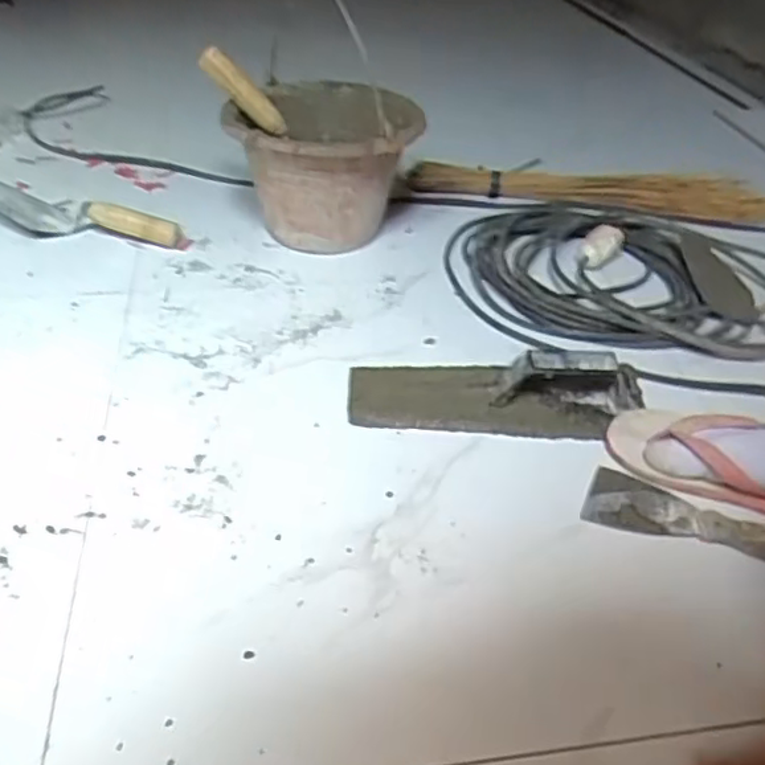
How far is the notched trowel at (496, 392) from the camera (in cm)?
74.9
